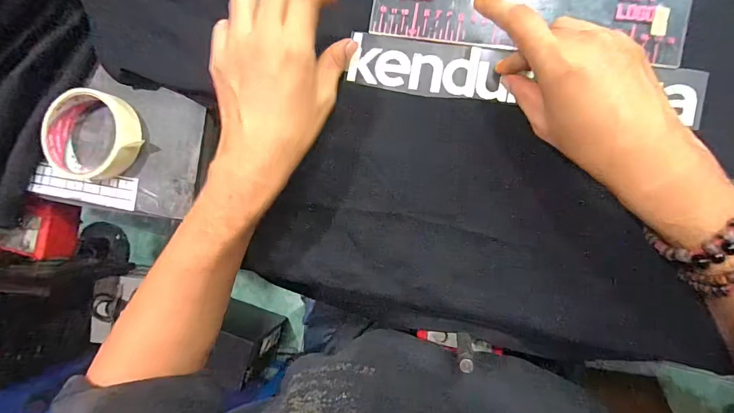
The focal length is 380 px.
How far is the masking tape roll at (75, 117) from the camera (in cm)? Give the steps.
Edge pixels: (40, 136), (144, 136)
Actual span ~ 10.3 cm
Span in pixels = 144 - 40 = 104 px
Distance from the camera = focal length * actual span / span in pixels = 380 * 10.3 / 104 = 37.6 cm
